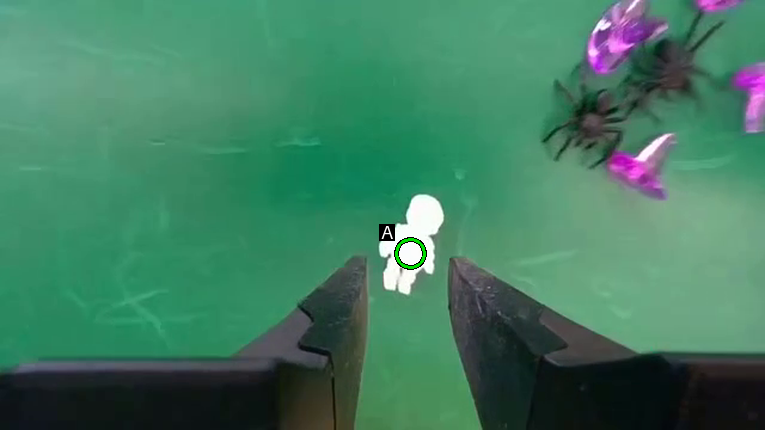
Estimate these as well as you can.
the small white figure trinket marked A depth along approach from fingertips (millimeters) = 36
